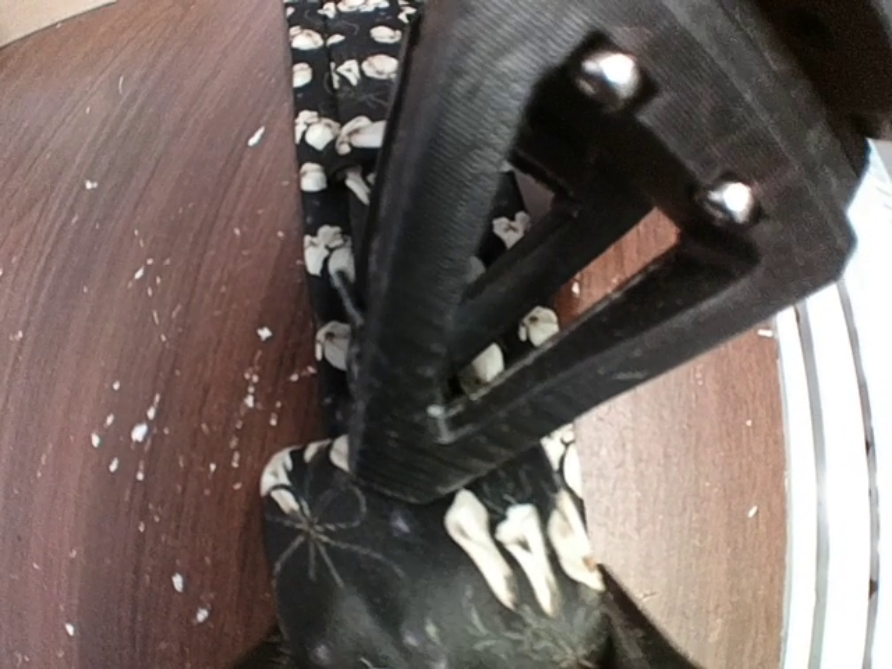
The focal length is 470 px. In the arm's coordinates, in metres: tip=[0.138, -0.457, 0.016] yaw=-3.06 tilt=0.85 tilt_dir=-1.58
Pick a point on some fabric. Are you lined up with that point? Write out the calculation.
Fabric: pixel (481, 577)
Where the gripper would land if it went straight down: (463, 587)
Offset right in the image ≈ 0.001 m
Offset up in the image ≈ 0.005 m
Image right, in the arm's axes = (cos(yaw), sin(yaw)) = (cos(-3.06), sin(-3.06)) = (-0.997, -0.082)
Image up, in the arm's axes = (-sin(yaw), cos(yaw)) = (0.082, -0.997)
Move = offset right × image right + offset up × image up = 0.001 × (-0.997, -0.082) + 0.005 × (0.082, -0.997) = (-0.001, -0.005) m
Goal = tip + move = (0.138, -0.457) + (-0.001, -0.005) = (0.137, -0.462) m
Length of the move = √((-0.001)² + (-0.005)²) = 0.005 m
Lined up (within 0.02 m)? 0.005 < 0.02, so yes
